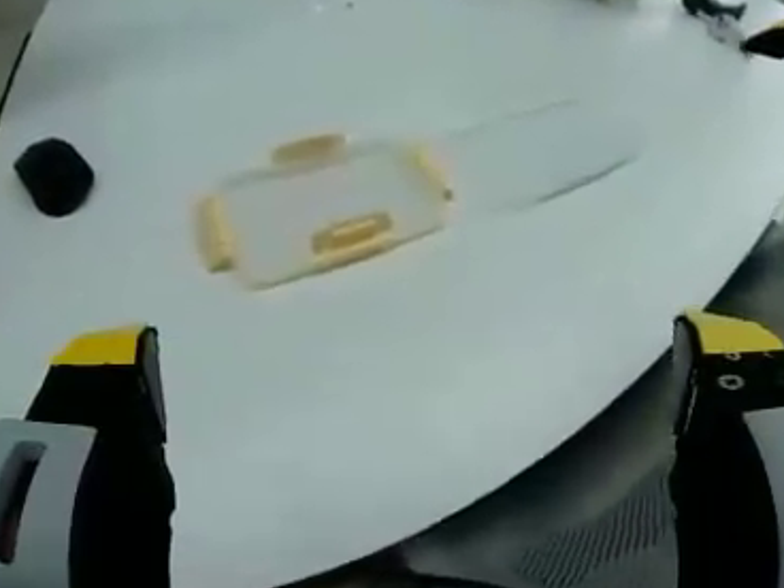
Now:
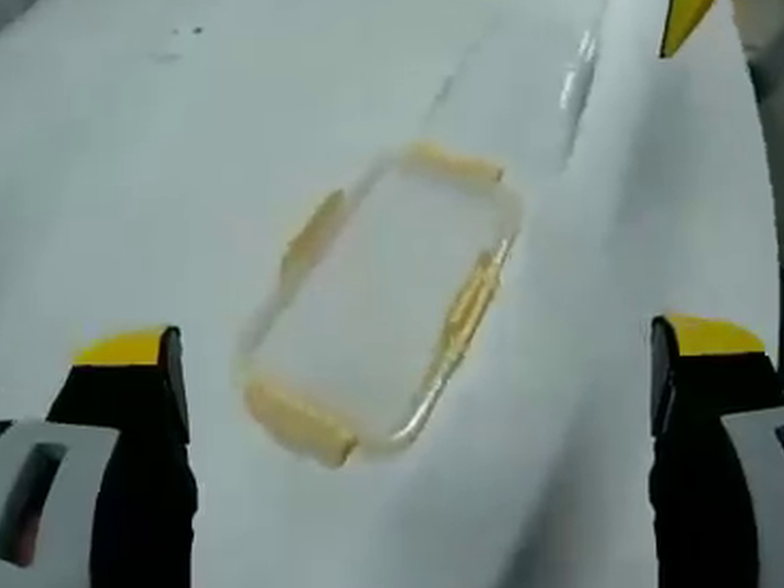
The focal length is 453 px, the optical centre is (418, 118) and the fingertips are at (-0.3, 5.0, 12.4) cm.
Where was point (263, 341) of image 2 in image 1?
[236, 188]
